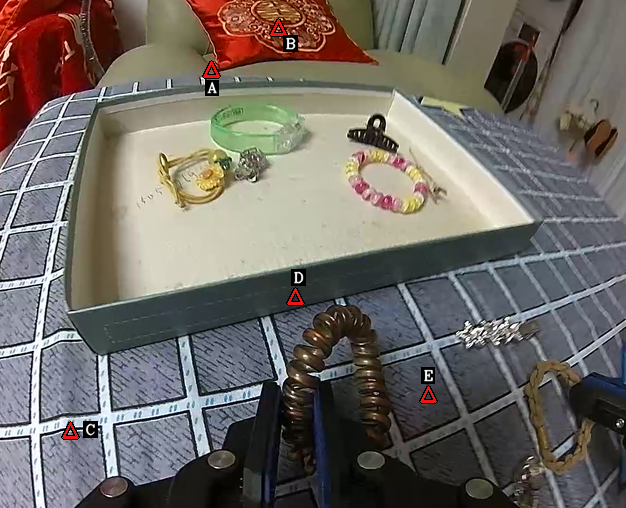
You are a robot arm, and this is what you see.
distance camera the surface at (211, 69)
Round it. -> 68 centimeters.
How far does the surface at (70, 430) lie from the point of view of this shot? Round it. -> 10 centimeters.
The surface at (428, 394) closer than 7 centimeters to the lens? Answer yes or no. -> No.
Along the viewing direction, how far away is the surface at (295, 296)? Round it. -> 16 centimeters.
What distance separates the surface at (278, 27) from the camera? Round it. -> 74 centimeters.
